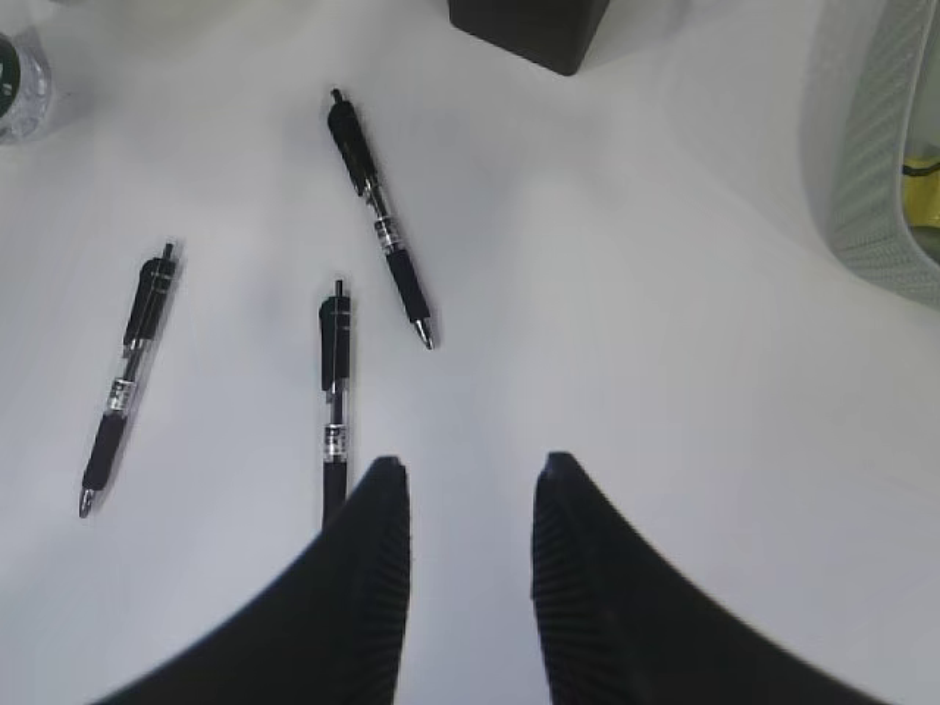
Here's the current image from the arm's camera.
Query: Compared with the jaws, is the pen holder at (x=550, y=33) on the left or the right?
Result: Right.
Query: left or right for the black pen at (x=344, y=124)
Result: Left.
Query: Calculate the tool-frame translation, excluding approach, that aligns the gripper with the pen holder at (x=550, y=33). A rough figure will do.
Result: Right by 5 centimetres and up by 6 centimetres.
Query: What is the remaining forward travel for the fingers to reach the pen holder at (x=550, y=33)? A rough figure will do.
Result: Roughly 27 centimetres.
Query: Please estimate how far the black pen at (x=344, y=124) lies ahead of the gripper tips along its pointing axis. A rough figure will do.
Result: Roughly 29 centimetres.
